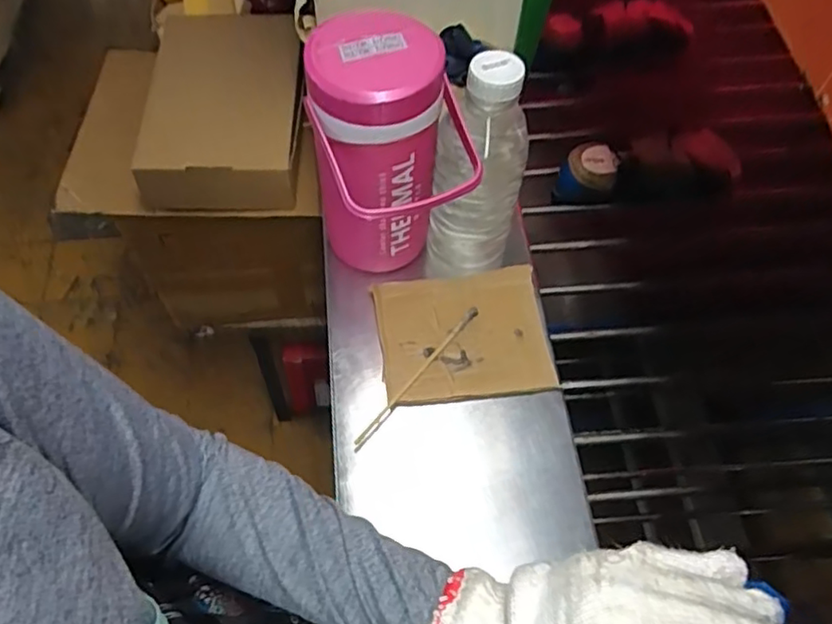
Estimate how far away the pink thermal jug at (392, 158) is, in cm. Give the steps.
Edge pixels: (360, 10), (400, 270)
Physical size ≈ 25.3 cm
Size in the image = √((400 − 360)² + (270 − 10)²) = 263 px
Focal length ≈ 620 px
Distance from the camera = focal length × physical size ÷ size in the image = 620 × 25.3 ÷ 263 = 59.6 cm
